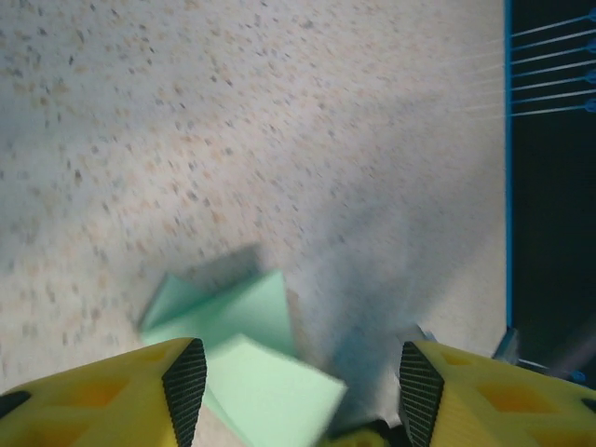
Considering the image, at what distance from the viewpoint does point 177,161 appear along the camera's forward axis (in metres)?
0.151

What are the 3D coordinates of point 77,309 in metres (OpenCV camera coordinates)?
(-0.078, 0.031, 0.127)

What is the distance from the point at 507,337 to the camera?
59.5 centimetres

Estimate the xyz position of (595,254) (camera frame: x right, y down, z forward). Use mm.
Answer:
(440, 47, 530)

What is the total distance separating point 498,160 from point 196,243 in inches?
18.30

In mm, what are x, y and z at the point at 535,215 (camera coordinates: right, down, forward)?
(373, -12, 565)

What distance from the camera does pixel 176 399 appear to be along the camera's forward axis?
2.97 inches

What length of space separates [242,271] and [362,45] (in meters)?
0.170

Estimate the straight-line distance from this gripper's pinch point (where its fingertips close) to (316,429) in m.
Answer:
0.142

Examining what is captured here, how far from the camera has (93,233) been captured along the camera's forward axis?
0.129 m

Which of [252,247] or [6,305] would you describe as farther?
[252,247]

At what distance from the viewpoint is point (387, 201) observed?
0.913 feet

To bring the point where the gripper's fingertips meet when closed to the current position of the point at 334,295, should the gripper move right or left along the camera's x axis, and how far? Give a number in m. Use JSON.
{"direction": "right", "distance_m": 0.023}

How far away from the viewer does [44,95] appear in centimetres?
11.6

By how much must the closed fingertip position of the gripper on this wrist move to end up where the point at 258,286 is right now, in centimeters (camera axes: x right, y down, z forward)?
(-2.0, -0.4, 7.8)

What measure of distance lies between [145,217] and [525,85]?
0.580m

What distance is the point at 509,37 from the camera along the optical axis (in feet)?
1.679

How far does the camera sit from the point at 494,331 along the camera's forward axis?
1.725ft

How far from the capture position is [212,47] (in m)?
0.159

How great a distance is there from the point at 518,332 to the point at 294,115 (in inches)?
25.24

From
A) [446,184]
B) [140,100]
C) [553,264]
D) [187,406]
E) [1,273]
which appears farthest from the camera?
[553,264]

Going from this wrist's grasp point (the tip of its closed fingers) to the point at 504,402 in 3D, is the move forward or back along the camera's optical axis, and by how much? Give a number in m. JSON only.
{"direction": "back", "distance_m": 0.023}

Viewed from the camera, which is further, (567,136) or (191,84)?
(567,136)

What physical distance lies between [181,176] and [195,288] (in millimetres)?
49

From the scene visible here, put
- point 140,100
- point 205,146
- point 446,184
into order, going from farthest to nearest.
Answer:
point 446,184 > point 205,146 > point 140,100

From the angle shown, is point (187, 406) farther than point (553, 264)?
No

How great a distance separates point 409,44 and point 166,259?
0.253 m
